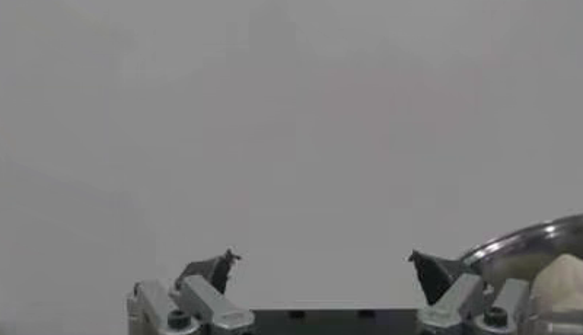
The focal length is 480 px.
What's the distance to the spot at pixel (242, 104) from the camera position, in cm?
approx. 69.4 cm
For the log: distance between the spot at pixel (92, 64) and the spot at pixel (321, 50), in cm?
approx. 33.7 cm
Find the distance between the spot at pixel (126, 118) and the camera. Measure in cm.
approx. 70.7 cm
